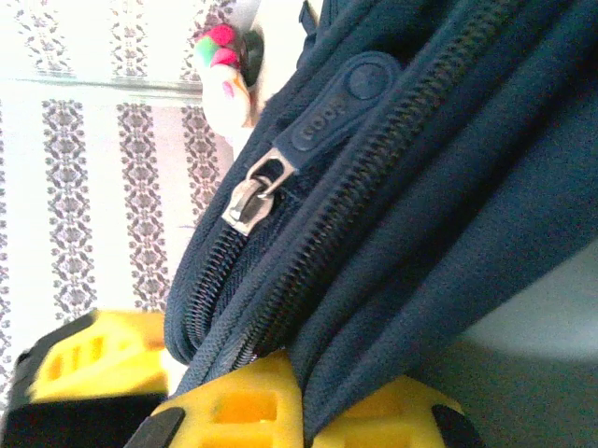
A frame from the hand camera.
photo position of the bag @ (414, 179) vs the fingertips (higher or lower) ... higher
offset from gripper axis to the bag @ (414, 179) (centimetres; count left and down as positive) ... [-2.0, -5.1]
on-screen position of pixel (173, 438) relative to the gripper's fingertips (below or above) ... below
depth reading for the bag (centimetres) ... 6.7
